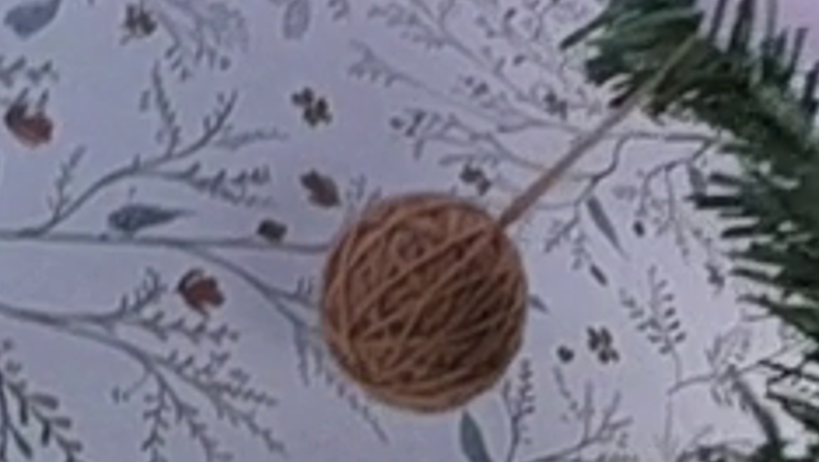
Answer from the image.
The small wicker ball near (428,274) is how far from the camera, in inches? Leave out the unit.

11

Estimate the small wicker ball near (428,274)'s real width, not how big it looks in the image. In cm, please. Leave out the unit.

5

